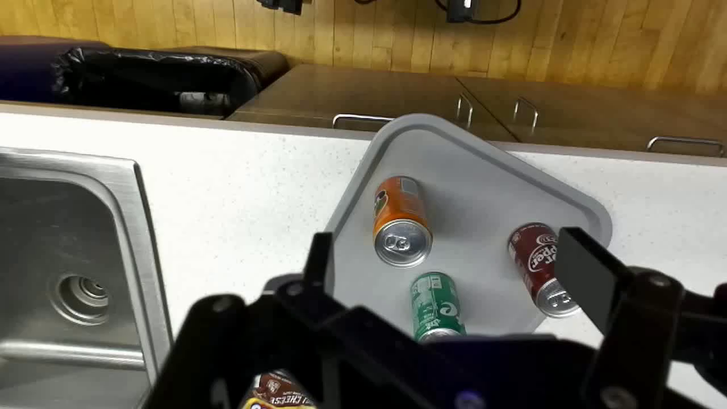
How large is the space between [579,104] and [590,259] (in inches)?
34.68

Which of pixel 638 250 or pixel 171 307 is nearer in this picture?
pixel 638 250

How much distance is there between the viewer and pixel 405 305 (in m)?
0.55

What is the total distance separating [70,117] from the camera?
0.46 metres

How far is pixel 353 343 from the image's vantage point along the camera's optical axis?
0.277ft

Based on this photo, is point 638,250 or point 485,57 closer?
point 638,250

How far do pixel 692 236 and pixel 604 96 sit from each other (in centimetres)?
63.4

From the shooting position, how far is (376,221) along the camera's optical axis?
402mm

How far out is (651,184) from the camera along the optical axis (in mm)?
469

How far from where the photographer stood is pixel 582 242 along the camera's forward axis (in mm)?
143

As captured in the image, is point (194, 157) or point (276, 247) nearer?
point (194, 157)

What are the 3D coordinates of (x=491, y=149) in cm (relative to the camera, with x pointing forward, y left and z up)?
(44.1, -13.1, 5.3)

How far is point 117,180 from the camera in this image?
1.594ft

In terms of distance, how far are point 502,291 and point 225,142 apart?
38.7cm

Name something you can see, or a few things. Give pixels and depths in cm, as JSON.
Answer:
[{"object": "brown dr pepper can", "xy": [531, 256], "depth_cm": 43.9}, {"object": "white counter", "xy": [244, 199], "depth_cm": 49.3}, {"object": "orange fanta can", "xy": [399, 204], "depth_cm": 40.3}, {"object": "gray tray", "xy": [468, 212], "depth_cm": 48.9}, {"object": "snack bag", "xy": [279, 392], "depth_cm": 58.5}, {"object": "green sprite can", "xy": [435, 304], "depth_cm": 46.4}]

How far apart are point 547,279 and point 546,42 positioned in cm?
103.8

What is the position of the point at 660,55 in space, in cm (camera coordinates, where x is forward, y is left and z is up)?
(122.5, -86.7, 42.5)

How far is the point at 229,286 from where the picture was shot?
1.797 ft
